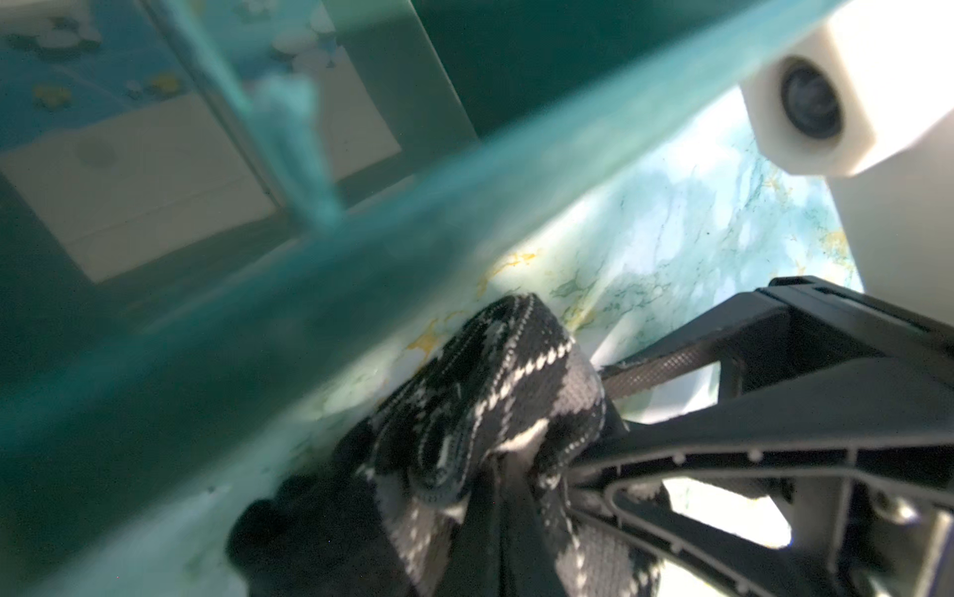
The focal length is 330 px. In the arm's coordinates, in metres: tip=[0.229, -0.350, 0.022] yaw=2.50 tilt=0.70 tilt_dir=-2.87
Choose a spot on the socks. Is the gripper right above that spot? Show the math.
Socks: at (491, 408)
Going straight down, the gripper lands at: (473, 451)
Error right in the picture ≈ -0.008 m, ignoring height (the point only appears right of the landing spot because of the viewpoint)
Error up in the picture ≈ 0.021 m
Picture right, in the arm's axes = (cos(yaw), sin(yaw)) = (cos(2.50), sin(2.50)) = (-0.801, 0.598)
Picture up, in the arm's axes = (-sin(yaw), cos(yaw)) = (-0.598, -0.801)
Move = error right * picture right + error up * picture up = -0.008 * (-0.801, 0.598) + 0.021 * (-0.598, -0.801) = (-0.006, -0.022) m
Goal = tip + move = (0.229, -0.350) + (-0.006, -0.022) = (0.223, -0.372) m
Distance to move = sqrt((-0.006)^2 + (-0.022)^2) = 0.023 m
Lined up (within 0.02 m)? 0.023 >= 0.02, so no
